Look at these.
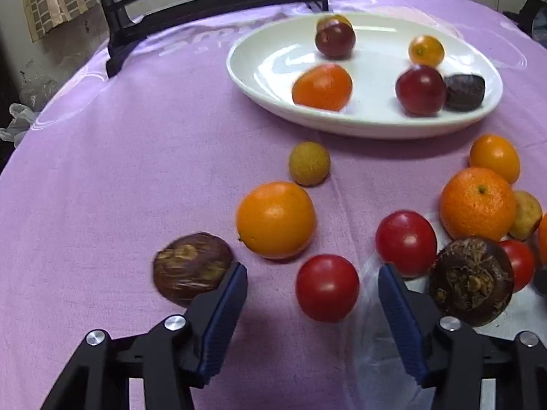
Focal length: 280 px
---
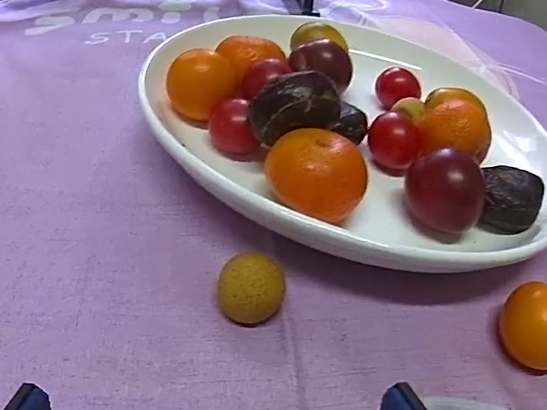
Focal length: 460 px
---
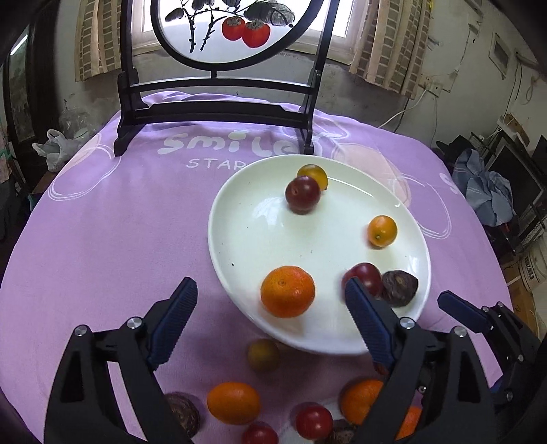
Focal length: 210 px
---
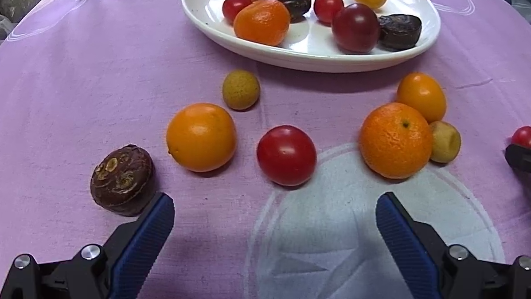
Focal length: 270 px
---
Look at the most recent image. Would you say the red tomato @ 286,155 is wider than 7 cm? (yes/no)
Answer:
no
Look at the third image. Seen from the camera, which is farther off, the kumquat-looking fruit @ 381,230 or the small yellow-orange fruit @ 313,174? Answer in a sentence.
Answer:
I think the small yellow-orange fruit.
